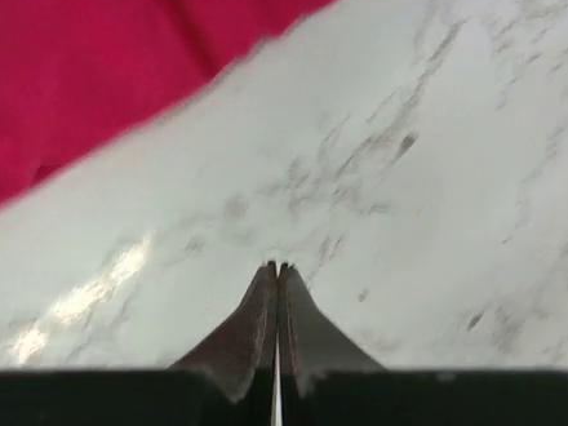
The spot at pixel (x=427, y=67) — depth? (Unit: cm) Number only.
28.4
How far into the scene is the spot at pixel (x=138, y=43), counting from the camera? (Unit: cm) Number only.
24.9
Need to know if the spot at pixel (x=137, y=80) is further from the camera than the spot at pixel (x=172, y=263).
No
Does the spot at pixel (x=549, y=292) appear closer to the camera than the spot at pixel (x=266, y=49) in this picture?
No
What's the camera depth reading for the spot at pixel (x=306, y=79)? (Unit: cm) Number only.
27.8
